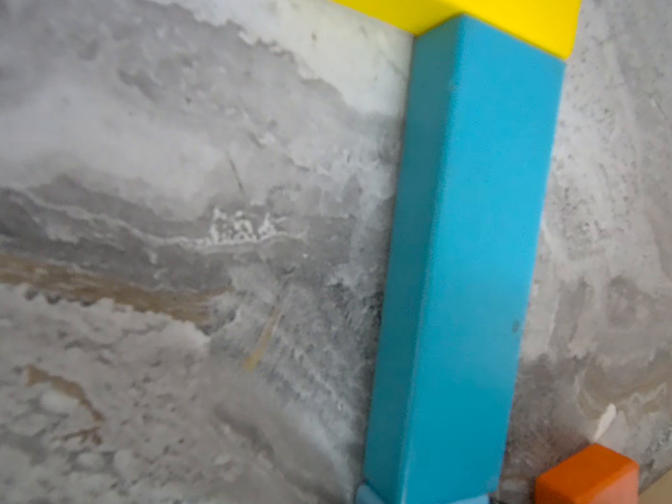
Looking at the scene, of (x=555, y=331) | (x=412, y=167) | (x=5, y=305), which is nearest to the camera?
(x=5, y=305)

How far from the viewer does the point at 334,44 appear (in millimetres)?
84

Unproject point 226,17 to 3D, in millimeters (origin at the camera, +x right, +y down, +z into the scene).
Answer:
(-18, -36, 75)

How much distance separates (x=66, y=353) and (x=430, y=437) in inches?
2.60

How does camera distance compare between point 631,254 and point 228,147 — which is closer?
point 228,147

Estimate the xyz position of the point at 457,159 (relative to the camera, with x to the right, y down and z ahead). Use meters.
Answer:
(0.022, -0.015, 0.080)

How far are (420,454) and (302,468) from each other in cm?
2.5

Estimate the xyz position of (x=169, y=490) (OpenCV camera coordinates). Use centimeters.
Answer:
(-3.1, 4.1, 7.6)

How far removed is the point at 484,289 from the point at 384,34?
0.05m

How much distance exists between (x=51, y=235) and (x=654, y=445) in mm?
195

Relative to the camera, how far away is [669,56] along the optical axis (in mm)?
132

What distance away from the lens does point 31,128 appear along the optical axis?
0.06 meters

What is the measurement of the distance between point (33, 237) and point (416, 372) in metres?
0.07

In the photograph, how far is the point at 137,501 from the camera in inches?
2.90

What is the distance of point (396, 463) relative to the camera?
0.08 m

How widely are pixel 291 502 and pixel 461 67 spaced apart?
87 mm

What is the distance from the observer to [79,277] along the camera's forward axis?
0.222ft

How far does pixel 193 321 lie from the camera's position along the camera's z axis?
0.08m

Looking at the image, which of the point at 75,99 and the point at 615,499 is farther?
the point at 615,499

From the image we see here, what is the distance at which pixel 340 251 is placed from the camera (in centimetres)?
8.8

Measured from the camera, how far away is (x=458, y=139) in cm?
8.0

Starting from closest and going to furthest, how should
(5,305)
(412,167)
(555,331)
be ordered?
(5,305) < (412,167) < (555,331)
